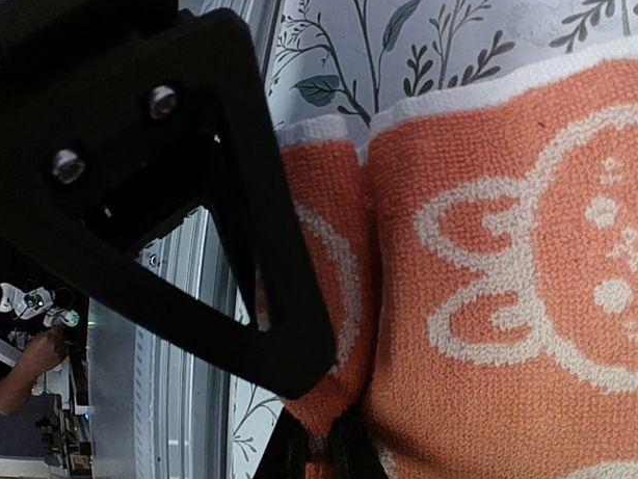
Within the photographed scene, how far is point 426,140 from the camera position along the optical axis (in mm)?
78

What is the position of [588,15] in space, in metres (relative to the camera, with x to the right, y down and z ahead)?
(0.071, -0.058, 0.061)

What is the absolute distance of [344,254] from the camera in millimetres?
83

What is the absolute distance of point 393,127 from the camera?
8.5 centimetres

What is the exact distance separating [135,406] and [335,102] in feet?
0.966

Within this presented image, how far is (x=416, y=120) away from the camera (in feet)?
0.265

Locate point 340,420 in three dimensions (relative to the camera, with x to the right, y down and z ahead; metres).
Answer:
(0.005, 0.046, 0.082)

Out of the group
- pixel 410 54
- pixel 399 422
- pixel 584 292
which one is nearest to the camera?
pixel 584 292

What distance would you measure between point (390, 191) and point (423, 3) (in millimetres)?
78

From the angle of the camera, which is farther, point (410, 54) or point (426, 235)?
point (410, 54)

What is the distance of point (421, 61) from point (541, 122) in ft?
0.174

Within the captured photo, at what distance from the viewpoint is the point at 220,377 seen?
0.194m

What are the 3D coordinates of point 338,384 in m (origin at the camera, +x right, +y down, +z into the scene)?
(0.005, 0.036, 0.082)

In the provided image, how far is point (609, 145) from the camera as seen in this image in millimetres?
51

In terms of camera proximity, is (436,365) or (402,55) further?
(402,55)

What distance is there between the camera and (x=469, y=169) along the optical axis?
0.071 m

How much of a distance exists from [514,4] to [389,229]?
7.8 cm

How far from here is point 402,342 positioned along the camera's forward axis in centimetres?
7.7

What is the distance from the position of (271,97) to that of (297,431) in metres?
0.148

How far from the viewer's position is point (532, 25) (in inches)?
2.88

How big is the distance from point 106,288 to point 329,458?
0.067 meters

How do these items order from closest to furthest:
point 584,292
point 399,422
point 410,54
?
1. point 584,292
2. point 399,422
3. point 410,54

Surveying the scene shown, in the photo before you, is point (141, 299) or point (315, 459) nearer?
point (141, 299)
